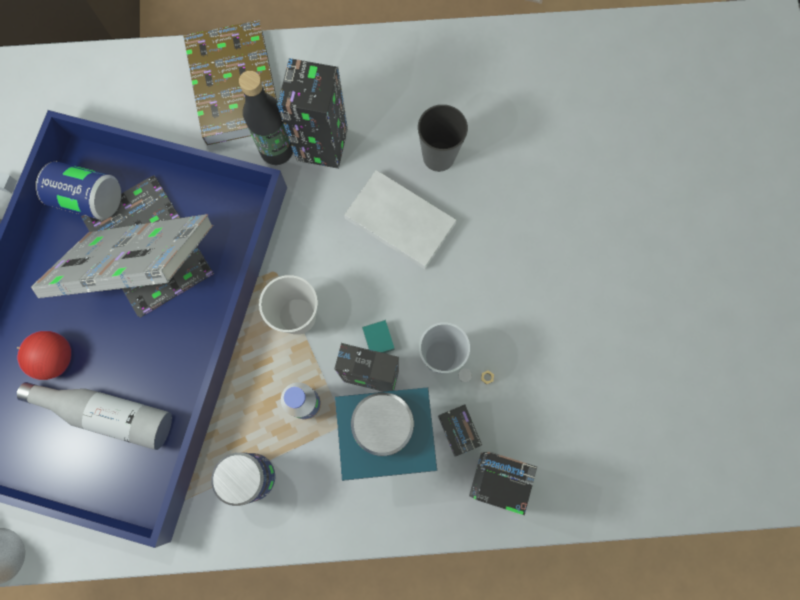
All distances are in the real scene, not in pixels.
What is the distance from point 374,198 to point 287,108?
0.737 feet

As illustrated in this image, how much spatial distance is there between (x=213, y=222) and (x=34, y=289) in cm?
29.3

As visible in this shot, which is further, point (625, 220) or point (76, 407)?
point (625, 220)

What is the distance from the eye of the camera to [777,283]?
3.901ft

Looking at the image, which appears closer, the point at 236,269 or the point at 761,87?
the point at 236,269

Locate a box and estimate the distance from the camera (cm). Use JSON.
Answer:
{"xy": [503, 482], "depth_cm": 100.5}

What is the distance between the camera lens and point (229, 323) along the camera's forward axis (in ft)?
3.60

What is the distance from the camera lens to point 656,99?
1.26 metres

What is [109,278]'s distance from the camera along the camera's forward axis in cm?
102.1

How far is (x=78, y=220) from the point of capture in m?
1.21

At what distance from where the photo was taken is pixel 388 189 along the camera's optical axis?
119.9cm

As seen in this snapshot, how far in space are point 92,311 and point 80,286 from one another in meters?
0.14

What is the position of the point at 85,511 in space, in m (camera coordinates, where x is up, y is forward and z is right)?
(-0.323, 1.093, -0.481)

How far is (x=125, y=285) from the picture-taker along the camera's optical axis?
102.3cm

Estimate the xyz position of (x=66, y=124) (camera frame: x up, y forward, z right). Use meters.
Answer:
(0.291, 1.187, -0.554)

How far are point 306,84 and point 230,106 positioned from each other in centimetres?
23.7

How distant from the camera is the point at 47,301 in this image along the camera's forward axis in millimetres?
1177

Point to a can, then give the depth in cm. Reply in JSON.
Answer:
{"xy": [78, 190], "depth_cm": 112.9}

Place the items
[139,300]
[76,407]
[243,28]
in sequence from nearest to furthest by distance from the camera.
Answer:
1. [76,407]
2. [139,300]
3. [243,28]
